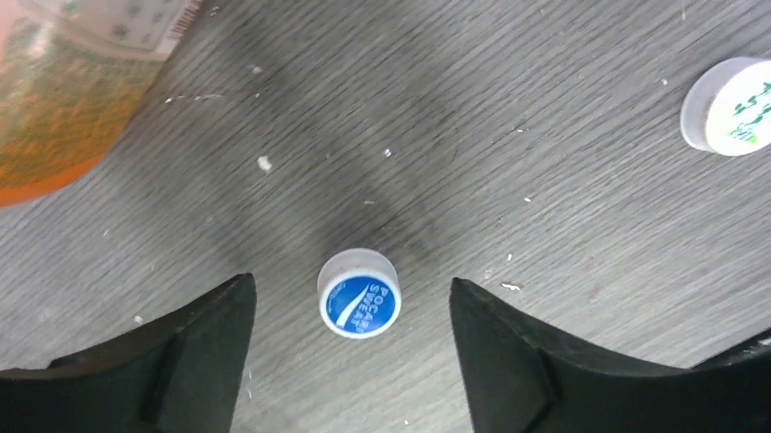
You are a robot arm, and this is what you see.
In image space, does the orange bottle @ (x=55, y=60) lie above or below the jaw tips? above
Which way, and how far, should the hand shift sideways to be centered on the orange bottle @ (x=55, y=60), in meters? 0.049 m to the left
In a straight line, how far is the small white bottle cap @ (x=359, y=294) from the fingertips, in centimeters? roughly 0.6 cm
